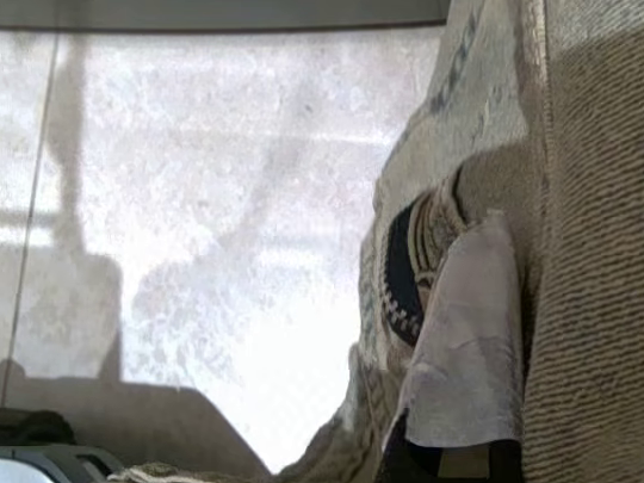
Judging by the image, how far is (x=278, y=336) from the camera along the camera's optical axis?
0.656 m

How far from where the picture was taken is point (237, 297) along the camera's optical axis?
66.8cm

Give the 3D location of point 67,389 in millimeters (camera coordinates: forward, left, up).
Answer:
(678, 198, -118)

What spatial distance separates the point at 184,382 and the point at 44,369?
0.367 ft

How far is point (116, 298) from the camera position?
685mm

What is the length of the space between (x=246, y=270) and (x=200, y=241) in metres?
0.045

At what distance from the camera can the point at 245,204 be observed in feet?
2.234

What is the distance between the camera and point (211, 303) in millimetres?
671

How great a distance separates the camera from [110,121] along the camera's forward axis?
713 mm

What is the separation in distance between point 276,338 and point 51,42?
320mm

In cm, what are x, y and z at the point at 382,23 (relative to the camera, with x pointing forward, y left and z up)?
(66.9, -5.2, 18.4)

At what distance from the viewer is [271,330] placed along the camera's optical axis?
65.8 centimetres

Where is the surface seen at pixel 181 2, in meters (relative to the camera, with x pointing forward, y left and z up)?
(0.655, 0.105, 0.187)

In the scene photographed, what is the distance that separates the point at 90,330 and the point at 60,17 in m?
0.255

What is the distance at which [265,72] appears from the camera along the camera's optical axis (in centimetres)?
69.9

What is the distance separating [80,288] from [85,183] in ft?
0.288

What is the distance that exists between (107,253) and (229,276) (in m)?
0.101

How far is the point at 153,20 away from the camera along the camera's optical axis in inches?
27.07
